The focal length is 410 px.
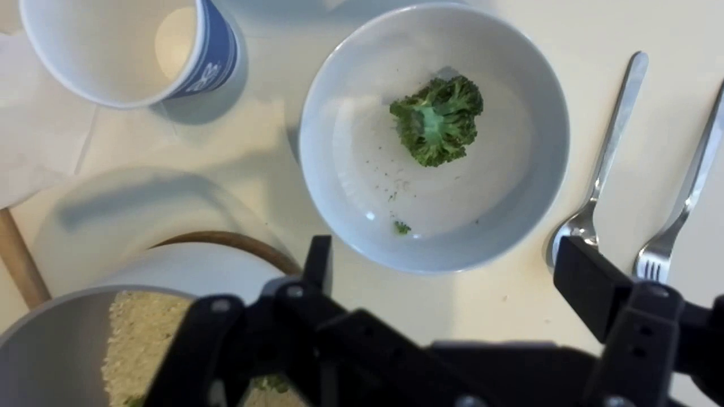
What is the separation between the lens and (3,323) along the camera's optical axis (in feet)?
1.117

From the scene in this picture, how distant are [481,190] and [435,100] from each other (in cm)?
7.8

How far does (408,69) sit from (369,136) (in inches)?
2.23

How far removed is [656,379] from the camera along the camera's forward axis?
0.250 ft

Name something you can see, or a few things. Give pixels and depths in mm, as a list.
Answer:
- small green scrap [401,227]: 323 mm
- round brown trivet [232,238]: 328 mm
- bowl [469,197]: 324 mm

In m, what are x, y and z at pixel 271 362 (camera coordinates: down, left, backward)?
(0.044, 0.026, -0.115)

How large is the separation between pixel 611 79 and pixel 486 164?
0.377ft

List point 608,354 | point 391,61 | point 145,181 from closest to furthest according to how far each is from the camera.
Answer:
1. point 608,354
2. point 391,61
3. point 145,181

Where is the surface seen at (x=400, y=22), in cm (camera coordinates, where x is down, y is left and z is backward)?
(-11.6, -2.2, -26.4)

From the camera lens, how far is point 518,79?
29.1cm

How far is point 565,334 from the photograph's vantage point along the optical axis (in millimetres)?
358

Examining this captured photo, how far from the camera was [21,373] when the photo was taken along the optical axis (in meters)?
0.258

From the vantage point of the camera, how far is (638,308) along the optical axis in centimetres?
10.4

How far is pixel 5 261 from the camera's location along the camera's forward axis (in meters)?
0.327

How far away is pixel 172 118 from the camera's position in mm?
315

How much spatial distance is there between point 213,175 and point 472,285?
8.98 inches

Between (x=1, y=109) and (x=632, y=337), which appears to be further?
(x=1, y=109)

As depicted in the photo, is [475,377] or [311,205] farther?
[311,205]
